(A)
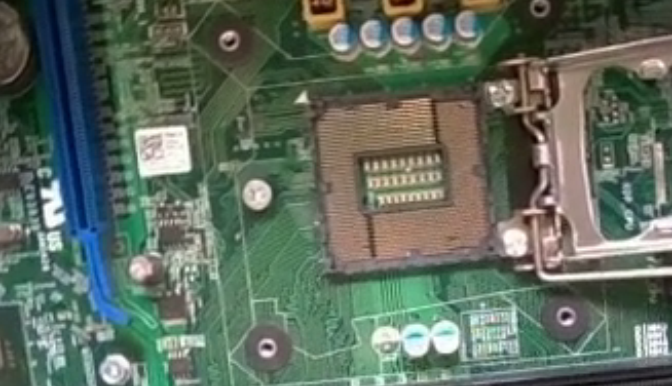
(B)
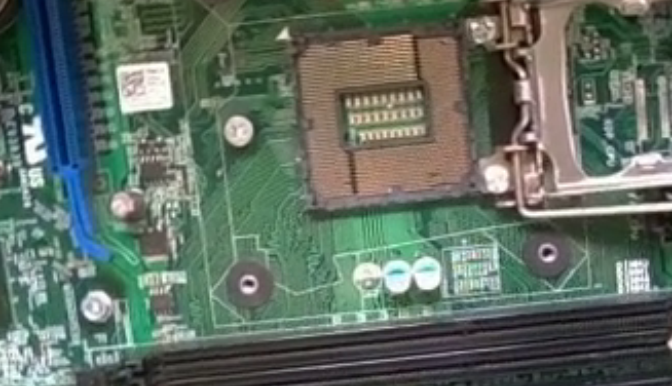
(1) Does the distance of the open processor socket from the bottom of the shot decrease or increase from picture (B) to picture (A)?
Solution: decrease
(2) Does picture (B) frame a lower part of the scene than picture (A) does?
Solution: yes
